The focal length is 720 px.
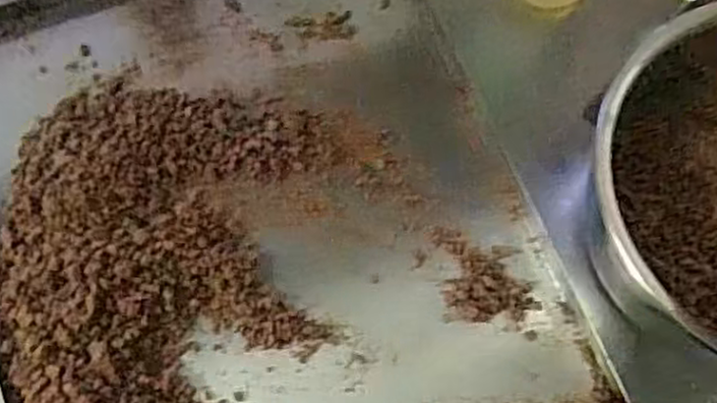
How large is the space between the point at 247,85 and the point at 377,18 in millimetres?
159

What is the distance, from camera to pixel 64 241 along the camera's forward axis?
642 millimetres

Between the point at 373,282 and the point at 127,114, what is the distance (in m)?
0.299

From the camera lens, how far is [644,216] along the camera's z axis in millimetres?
662

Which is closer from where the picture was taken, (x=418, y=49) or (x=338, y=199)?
(x=338, y=199)

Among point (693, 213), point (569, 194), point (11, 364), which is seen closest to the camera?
point (11, 364)

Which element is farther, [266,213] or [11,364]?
[266,213]

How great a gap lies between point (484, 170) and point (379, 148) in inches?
4.20

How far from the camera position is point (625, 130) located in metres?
0.688

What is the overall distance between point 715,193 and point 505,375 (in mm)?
245

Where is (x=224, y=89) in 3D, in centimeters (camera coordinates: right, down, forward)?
(-14.1, -11.4, 75.4)

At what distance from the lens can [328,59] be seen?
78.3cm

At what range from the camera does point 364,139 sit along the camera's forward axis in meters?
0.748

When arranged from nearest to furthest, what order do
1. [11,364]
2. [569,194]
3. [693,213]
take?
[11,364] < [693,213] < [569,194]

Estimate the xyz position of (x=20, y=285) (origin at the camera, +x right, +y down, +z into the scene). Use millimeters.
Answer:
(-311, 76, 622)

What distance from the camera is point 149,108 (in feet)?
2.384

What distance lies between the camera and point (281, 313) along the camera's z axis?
26.06 inches

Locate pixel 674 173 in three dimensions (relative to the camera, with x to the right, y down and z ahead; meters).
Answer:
(0.276, -0.021, 0.688)

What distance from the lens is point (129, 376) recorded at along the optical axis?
1.980 ft

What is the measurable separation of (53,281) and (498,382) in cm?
41.8

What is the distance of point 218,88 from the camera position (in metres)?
0.754

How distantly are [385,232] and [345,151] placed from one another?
9.4cm
